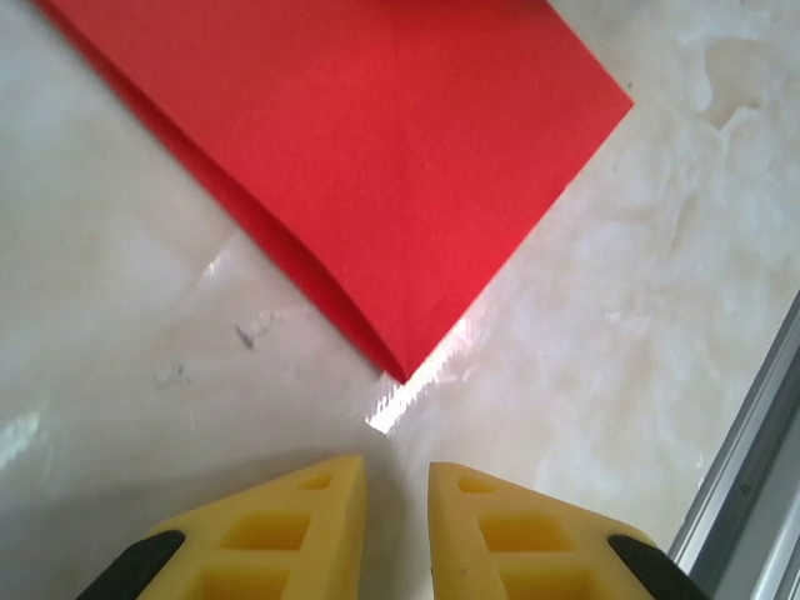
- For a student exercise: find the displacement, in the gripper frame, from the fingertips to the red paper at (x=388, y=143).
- 0.2 cm to the left, then 5.7 cm up, then 3.7 cm forward.
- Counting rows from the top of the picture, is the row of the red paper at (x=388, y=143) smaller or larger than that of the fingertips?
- Smaller.
